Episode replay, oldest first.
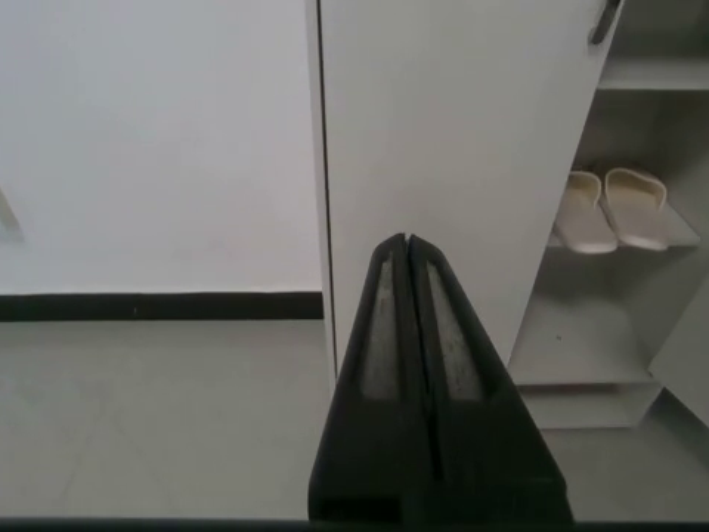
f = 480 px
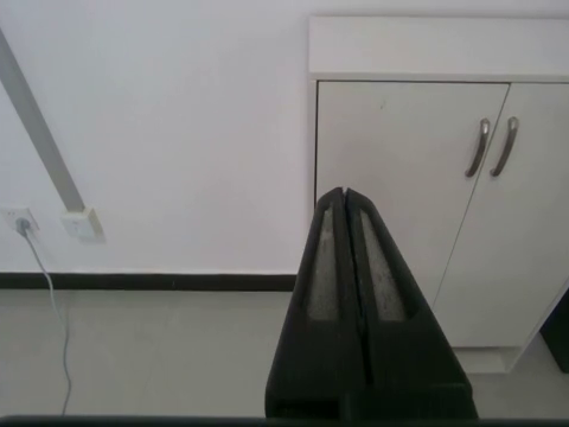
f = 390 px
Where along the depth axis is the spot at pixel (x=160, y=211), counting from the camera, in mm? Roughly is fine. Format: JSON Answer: {"value_mm": 976}
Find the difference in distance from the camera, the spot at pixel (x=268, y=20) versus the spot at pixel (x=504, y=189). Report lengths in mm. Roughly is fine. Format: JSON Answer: {"value_mm": 121}
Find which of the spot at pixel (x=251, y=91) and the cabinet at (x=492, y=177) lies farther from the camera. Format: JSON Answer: {"value": "spot at pixel (x=251, y=91)"}
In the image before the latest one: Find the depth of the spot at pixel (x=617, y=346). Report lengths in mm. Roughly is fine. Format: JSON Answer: {"value_mm": 744}
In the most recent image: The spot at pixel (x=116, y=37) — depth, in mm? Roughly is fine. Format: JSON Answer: {"value_mm": 708}
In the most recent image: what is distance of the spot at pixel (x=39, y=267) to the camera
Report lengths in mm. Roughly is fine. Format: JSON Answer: {"value_mm": 1126}
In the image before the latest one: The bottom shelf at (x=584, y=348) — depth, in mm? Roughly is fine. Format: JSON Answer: {"value_mm": 743}
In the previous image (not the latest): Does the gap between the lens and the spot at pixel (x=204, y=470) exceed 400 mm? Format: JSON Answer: {"value": true}
